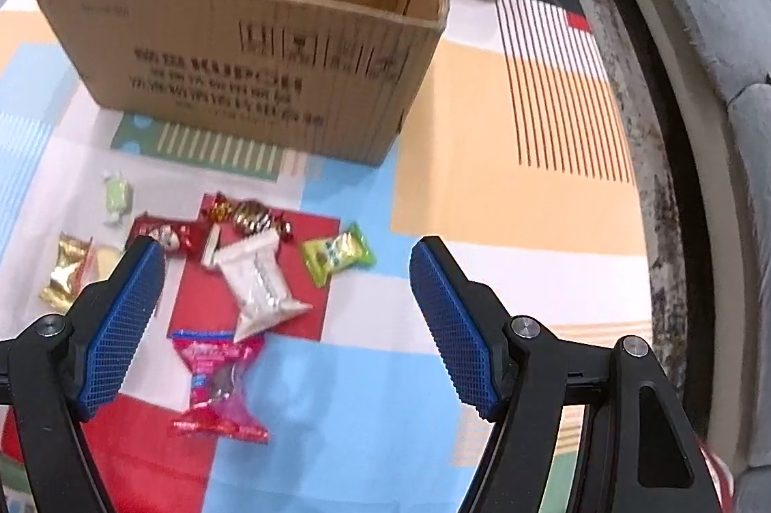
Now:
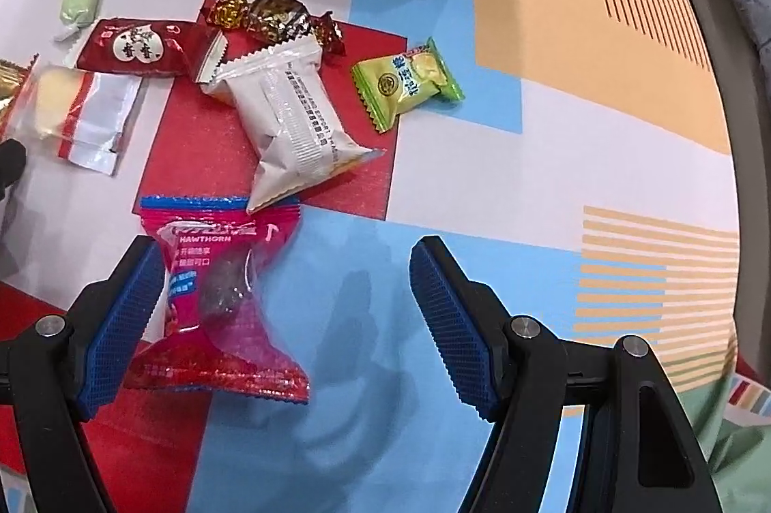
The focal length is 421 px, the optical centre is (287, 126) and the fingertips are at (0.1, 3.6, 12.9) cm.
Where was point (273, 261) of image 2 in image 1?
[250, 368]
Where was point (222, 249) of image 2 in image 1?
[219, 363]
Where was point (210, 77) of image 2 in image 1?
[209, 261]
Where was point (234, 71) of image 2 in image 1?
[223, 257]
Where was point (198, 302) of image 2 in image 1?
[207, 390]
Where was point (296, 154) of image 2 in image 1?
[258, 313]
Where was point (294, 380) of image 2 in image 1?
[260, 433]
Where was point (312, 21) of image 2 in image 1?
[272, 218]
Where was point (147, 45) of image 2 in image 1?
[169, 240]
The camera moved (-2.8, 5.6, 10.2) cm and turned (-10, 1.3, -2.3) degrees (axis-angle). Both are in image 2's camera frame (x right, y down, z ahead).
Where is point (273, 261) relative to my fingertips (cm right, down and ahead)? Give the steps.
Same point in image 1: (250, 368)
Lens distortion: too large to triangulate
Estimated depth: about 14.9 cm
Right of the camera: about -0.5 cm
Down from the camera: about 5.0 cm
From the fingertips = (right, down, depth) - fingertips = (-0.5, 5.0, 14.9) - (0.1, 3.6, 12.9) = (-0.6, 1.4, 2.0) cm
Is that point where the fingertips would close? no
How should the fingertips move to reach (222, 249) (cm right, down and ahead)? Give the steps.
Same point in image 1: (219, 363)
Lens distortion: too large to triangulate
Estimated depth: about 12.4 cm
Right of the camera: about -2.0 cm
Down from the camera: about 3.8 cm
From the fingertips = (right, down, depth) - fingertips = (-2.0, 3.8, 12.4) - (0.1, 3.6, 12.9) = (-2.1, 0.2, -0.5) cm
Is that point where the fingertips would close? maybe
